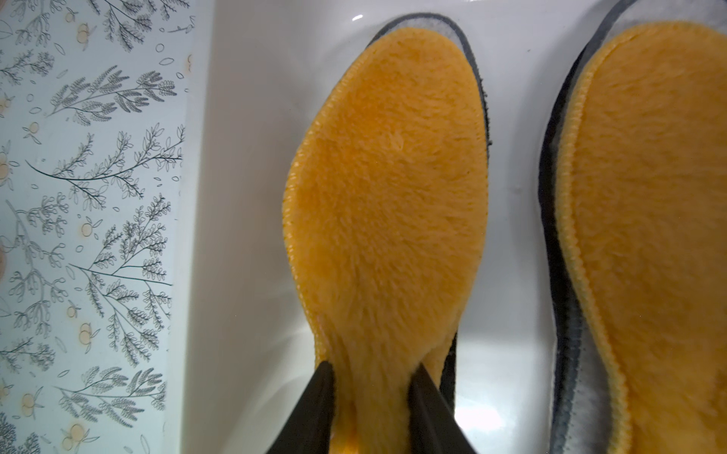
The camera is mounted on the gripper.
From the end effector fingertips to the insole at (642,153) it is 129 mm.
